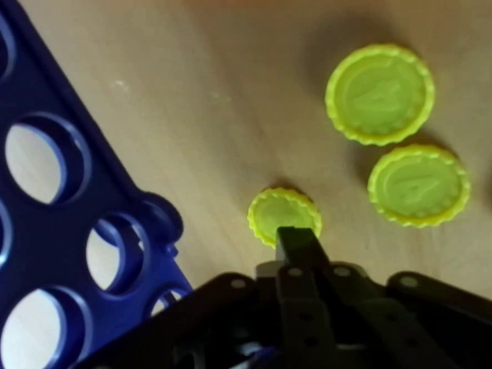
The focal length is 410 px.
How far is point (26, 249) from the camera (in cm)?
10.3
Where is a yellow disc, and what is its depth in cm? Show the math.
Position in the image: (381, 85)
Opposite edges: (343, 133), (417, 58)
Apparent size = √((417 - 343)² + (133 - 58)²) = 105 px
Actual size ≈ 3.1 cm
Depth = focal length · actual size / apparent size = 410 · 3.1 / 105 = 12.1 cm
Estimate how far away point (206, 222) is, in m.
0.199
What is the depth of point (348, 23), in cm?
12.3
